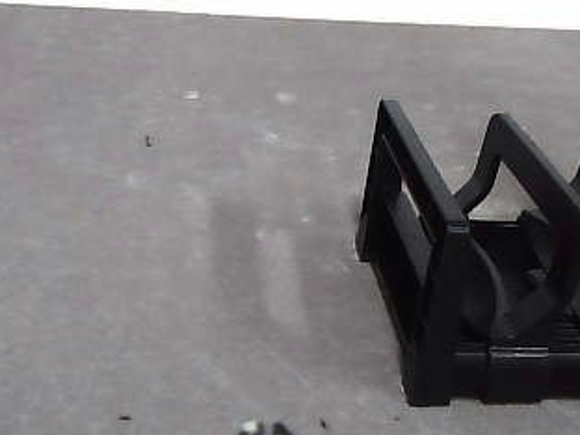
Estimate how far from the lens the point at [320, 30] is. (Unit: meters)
0.746 m

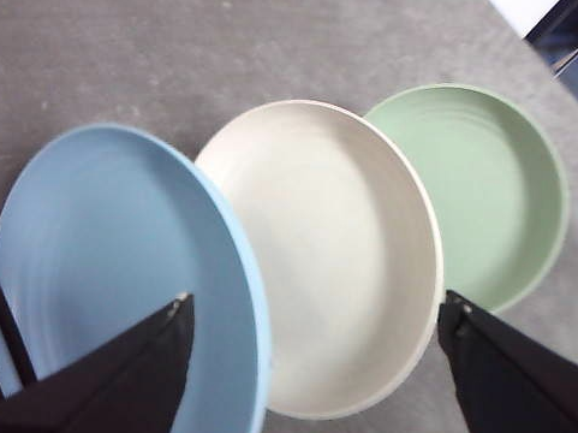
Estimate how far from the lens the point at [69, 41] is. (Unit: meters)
0.507 m

